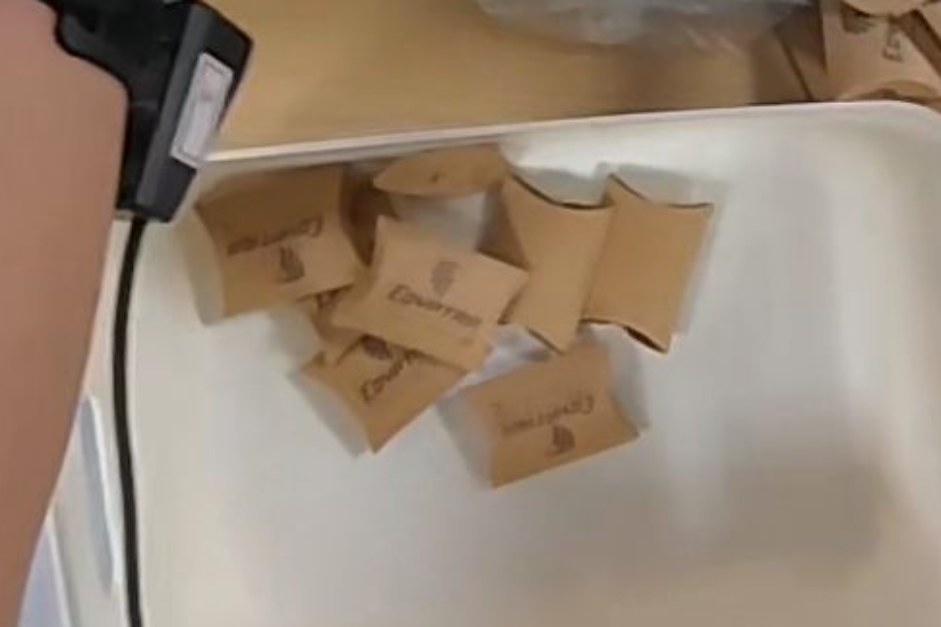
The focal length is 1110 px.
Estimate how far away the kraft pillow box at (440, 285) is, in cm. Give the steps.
Edges: (341, 296), (489, 353)
True size ≈ 7.5 cm
Size in pixels = √((489 - 341)² + (353 - 296)²) = 159 px
Distance from the camera = focal length · true size / size in pixels = 1110 · 7.5 / 159 = 52.4 cm
